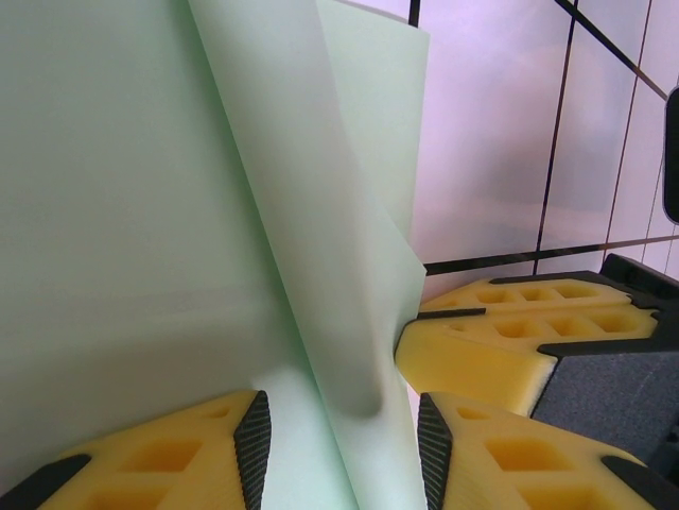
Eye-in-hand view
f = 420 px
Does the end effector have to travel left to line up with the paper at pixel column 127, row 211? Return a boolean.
true
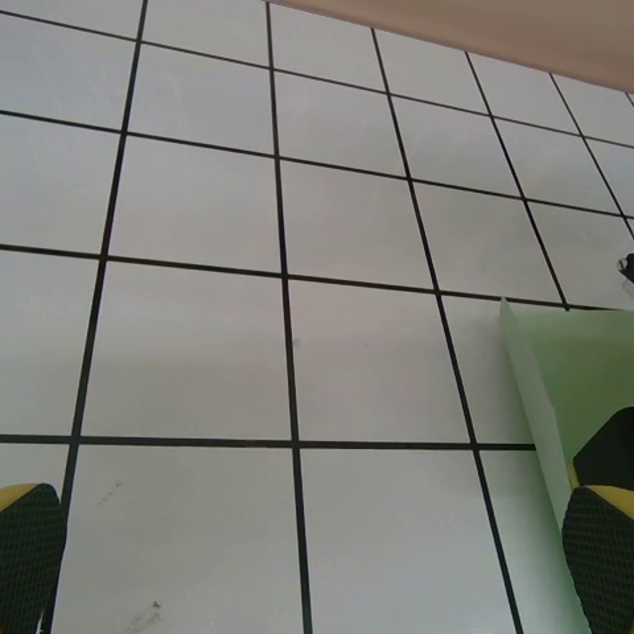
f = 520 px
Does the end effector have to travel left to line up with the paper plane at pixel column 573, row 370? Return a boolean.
false
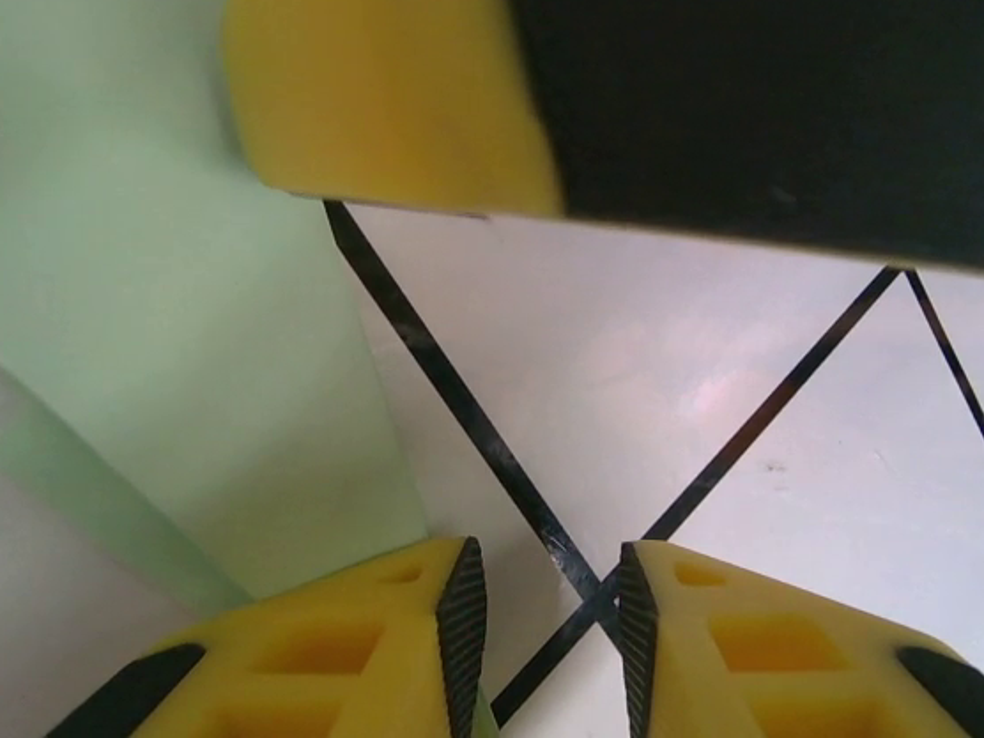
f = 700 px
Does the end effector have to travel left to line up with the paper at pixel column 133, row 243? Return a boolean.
true
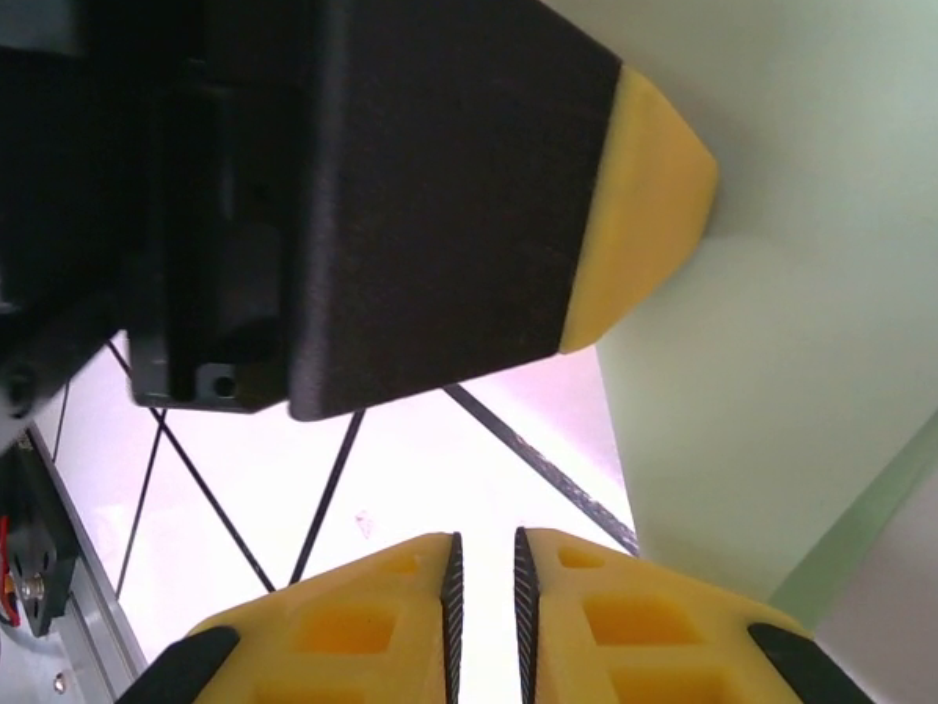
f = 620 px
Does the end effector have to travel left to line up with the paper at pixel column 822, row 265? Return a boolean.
false
